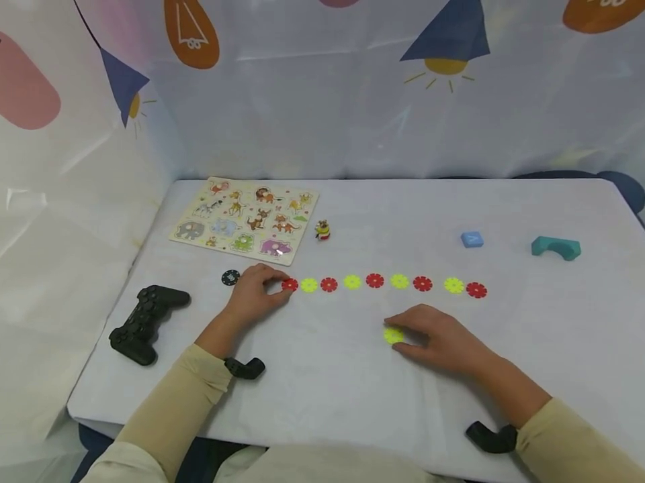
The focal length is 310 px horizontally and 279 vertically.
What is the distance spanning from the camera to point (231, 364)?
0.464 m

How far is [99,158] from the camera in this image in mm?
460

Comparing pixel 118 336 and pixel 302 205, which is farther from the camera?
pixel 302 205

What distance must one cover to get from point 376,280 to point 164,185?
22.05 inches

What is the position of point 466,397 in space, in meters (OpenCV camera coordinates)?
(0.209, 0.256, 0.480)

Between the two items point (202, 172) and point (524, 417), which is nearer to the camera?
point (524, 417)

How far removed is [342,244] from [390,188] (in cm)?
20.5

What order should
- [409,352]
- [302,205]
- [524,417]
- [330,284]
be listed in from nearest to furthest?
[524,417], [409,352], [330,284], [302,205]

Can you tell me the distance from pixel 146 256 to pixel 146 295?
13.3cm

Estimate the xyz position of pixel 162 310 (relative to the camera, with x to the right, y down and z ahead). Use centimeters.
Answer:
(-29.5, 14.3, 53.6)

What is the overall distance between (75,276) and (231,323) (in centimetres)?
26.7

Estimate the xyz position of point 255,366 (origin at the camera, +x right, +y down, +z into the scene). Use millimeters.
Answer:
(-106, 223, 479)

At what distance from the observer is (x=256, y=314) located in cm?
52.5

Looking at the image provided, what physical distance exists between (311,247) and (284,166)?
25.0 centimetres

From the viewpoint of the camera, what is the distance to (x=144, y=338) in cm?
50.5

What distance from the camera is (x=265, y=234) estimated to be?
0.658 meters

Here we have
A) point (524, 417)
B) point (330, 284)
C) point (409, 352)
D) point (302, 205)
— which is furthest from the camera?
point (302, 205)

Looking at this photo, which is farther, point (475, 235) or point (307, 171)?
point (307, 171)

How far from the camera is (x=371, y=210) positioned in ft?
2.285

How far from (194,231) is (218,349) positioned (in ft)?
1.063

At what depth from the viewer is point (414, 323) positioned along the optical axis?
480 millimetres

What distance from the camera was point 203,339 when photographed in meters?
0.471

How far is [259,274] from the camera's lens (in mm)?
545
